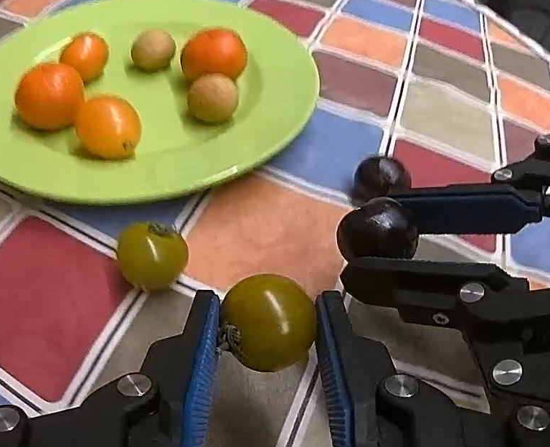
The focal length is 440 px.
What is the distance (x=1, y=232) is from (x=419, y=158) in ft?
0.75

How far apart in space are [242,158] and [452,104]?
0.587 ft

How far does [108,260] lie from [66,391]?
0.198 ft

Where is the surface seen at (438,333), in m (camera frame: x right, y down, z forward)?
(0.069, 0.047, 0.174)

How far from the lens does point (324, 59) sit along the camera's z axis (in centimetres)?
30.7

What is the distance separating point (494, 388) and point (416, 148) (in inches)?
7.43

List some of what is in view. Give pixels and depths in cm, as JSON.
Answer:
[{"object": "green tomato", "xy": [269, 321], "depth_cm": 11.3}]

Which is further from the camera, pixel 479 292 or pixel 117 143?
pixel 117 143

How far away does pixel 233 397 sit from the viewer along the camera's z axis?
150 millimetres

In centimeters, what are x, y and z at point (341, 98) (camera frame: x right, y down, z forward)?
(4.3, -8.0, 27.4)

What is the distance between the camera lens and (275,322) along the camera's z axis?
113mm

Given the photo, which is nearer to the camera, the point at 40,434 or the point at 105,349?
the point at 40,434

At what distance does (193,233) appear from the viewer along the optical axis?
0.635ft

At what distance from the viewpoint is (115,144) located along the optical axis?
193mm

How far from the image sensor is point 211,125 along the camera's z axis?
0.23 meters

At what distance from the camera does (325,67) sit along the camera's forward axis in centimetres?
29.9

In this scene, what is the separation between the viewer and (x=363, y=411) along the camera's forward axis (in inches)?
3.14
